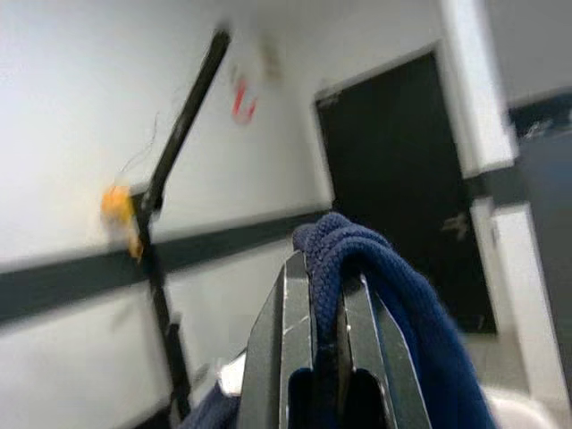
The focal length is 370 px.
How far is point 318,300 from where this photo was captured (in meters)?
0.076

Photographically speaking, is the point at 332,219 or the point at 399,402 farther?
the point at 332,219

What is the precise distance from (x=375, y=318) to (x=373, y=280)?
0.057 ft

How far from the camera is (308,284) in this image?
3.09 inches

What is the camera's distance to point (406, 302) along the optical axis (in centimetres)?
8.8

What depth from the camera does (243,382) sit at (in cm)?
6.2

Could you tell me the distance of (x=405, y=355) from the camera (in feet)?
0.216

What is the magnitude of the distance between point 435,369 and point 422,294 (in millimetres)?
18

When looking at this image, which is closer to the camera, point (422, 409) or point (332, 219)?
point (422, 409)

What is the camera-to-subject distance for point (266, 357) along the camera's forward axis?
65mm

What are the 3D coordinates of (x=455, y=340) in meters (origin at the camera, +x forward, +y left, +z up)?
(0.086, -0.039, -0.030)

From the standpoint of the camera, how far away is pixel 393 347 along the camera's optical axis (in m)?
0.067

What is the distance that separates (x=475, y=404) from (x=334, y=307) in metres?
0.042

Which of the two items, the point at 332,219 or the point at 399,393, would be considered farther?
the point at 332,219

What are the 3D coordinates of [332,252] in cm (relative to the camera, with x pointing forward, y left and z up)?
(8.2, -1.0, -0.8)

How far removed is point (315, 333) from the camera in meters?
0.070

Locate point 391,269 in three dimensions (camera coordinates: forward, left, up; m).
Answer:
(0.087, -0.024, -0.013)

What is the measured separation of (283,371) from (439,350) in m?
0.044

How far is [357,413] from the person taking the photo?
0.224 ft
